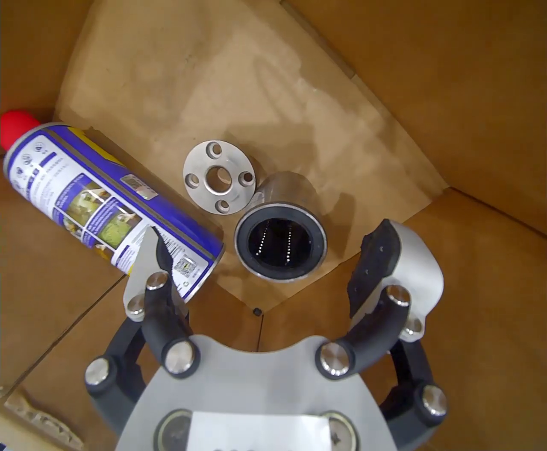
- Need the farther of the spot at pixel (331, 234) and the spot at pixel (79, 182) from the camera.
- the spot at pixel (331, 234)
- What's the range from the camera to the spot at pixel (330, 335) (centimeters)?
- approx. 15.1 cm
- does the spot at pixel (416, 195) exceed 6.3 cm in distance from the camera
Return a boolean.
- true
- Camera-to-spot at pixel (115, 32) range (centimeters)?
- approx. 13.3 cm
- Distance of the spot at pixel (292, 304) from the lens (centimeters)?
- approx. 20.8 cm
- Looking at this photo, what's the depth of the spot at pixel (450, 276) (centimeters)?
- approx. 11.1 cm
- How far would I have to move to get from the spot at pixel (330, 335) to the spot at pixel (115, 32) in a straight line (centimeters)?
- approx. 27.0 cm
